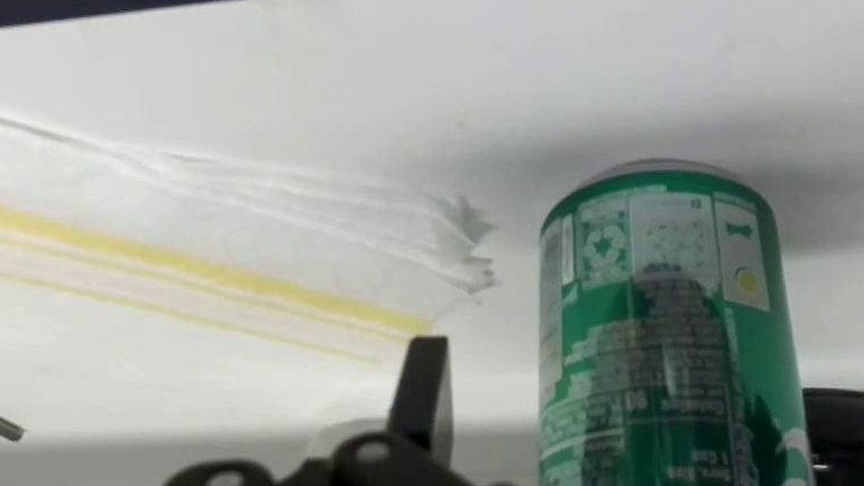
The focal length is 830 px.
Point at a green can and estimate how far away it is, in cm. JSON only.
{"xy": [664, 360], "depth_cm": 16.6}
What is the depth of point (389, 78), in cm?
16.5
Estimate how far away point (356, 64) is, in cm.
16.2
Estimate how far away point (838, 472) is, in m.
0.31
